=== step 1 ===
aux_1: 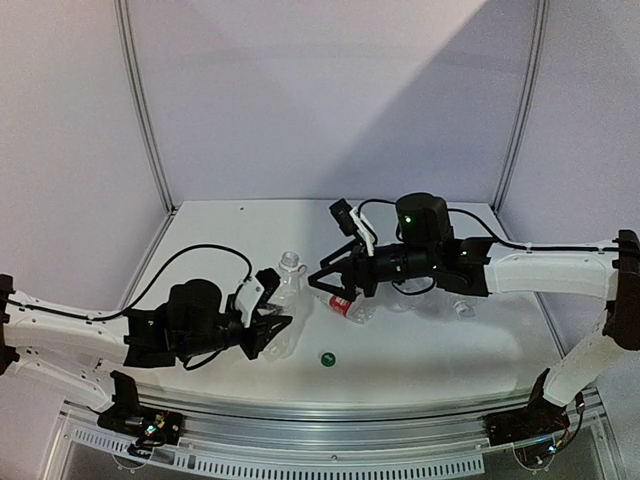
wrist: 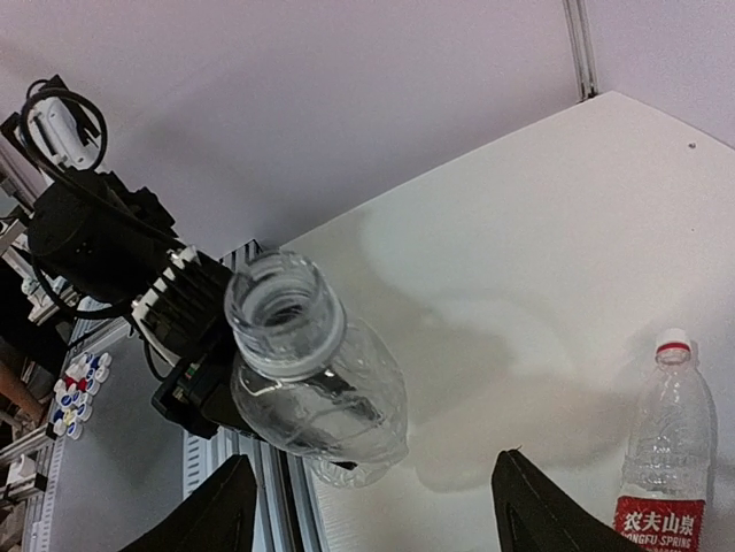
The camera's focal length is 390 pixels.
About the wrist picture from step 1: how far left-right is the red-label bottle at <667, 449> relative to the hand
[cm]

23.6 centimetres right.

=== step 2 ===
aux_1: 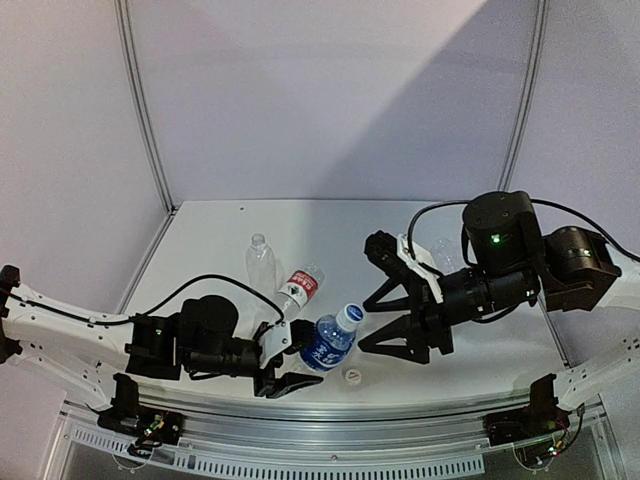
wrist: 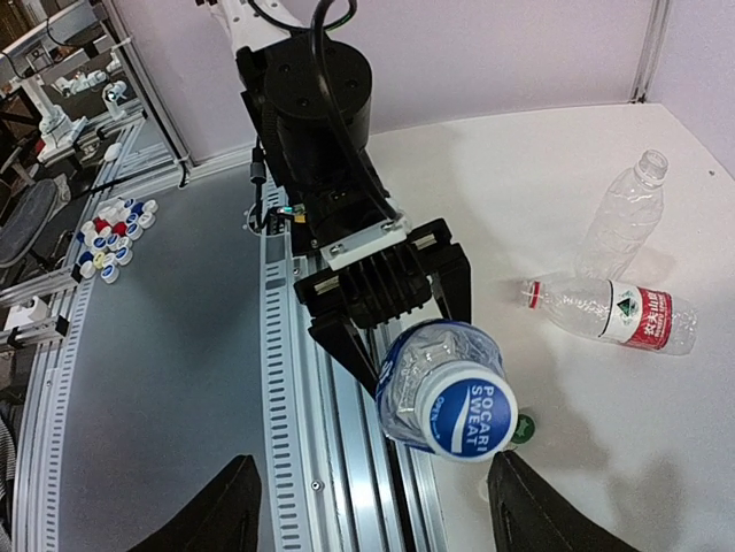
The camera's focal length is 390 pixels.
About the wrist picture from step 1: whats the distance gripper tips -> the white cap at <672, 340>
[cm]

Roughly 28.7 centimetres.

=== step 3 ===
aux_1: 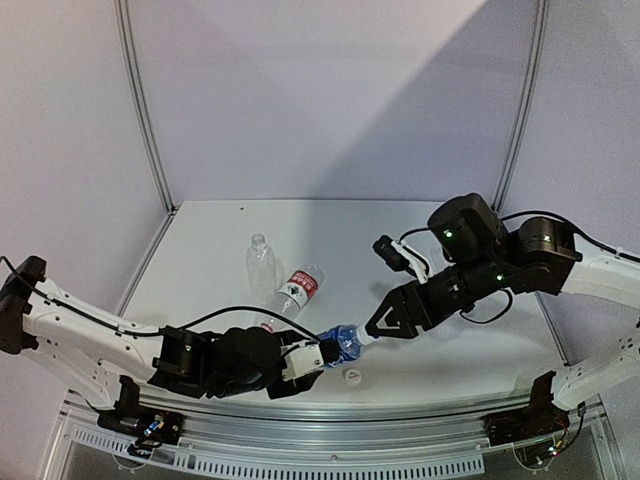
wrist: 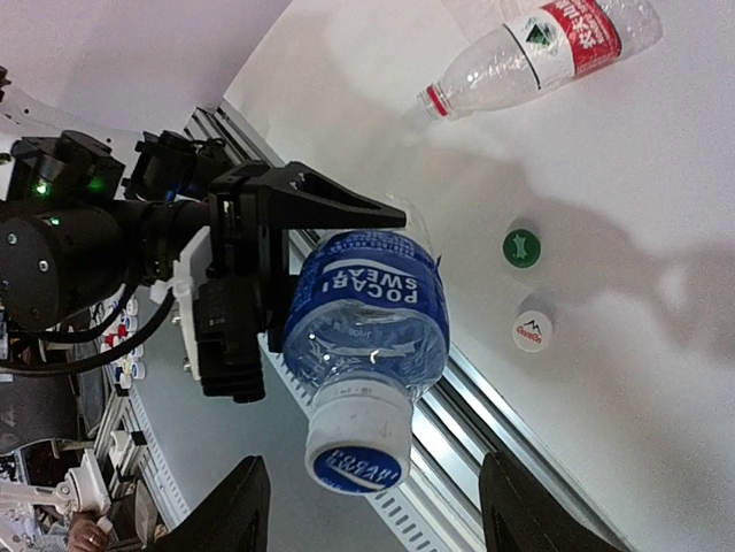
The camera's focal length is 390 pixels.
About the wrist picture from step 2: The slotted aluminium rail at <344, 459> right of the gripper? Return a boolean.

False

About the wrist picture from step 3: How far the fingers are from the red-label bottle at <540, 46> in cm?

Roughly 30.9 centimetres.

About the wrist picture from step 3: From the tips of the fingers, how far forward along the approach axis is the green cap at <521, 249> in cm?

Roughly 20.7 centimetres.

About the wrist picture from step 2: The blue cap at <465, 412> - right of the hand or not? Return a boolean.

True

